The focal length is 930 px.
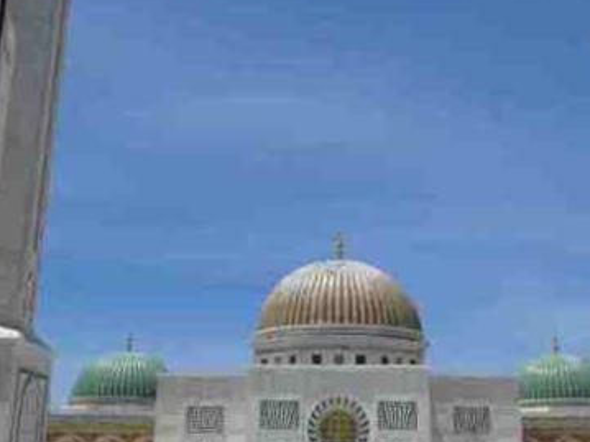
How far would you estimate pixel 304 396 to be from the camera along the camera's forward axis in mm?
36700

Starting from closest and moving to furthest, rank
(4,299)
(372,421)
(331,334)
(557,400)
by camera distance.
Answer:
(4,299) < (372,421) < (331,334) < (557,400)

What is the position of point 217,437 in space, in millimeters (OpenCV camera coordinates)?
(-3089, 8701, 38833)

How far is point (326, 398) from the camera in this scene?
3673cm

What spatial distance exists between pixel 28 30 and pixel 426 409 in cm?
2227

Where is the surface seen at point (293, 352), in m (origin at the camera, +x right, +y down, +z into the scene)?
(-0.04, 6.00, 43.72)

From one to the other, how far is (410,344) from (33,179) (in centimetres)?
2676

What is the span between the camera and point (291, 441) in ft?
120

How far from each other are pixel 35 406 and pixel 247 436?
17.0 metres

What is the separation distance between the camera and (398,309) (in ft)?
148

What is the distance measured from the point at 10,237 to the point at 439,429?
24071mm

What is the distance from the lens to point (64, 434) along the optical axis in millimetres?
49278

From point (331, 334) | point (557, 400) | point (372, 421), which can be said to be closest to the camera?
point (372, 421)

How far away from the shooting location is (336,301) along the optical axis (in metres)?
44.0

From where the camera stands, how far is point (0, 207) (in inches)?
803

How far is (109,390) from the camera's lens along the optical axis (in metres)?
54.7

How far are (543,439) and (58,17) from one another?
120ft

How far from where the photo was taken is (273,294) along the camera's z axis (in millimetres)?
46357

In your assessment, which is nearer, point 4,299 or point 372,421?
point 4,299

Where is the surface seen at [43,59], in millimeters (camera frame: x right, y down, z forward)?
(-5806, -3742, 21464)

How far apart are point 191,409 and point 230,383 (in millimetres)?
1892
